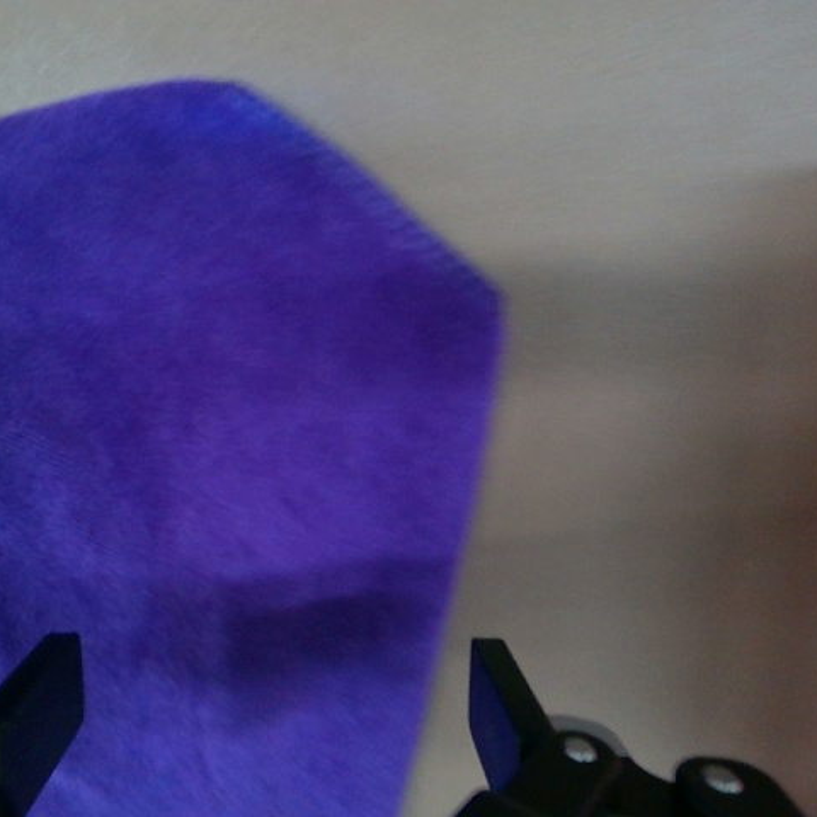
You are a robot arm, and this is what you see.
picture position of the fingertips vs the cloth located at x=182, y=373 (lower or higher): Lower.
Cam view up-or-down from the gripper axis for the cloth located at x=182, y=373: Up.
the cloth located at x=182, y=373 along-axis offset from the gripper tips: 0.014 metres.
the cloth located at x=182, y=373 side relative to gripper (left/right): Left.
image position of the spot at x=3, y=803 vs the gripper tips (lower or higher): Lower.
